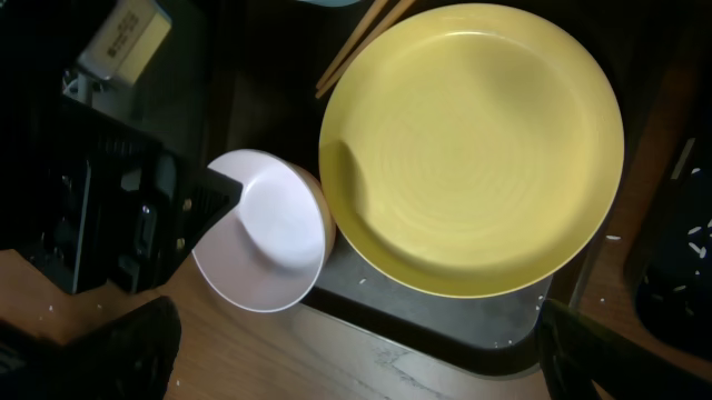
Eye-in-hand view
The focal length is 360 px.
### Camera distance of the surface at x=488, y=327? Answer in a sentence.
It's roughly 10.0 in from the lens.

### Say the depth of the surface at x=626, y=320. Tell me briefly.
Depth: 8.9 in.

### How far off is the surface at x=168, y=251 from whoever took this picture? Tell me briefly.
6.7 in, roughly.

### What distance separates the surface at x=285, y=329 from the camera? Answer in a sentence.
The surface at x=285, y=329 sits about 12.6 in away.

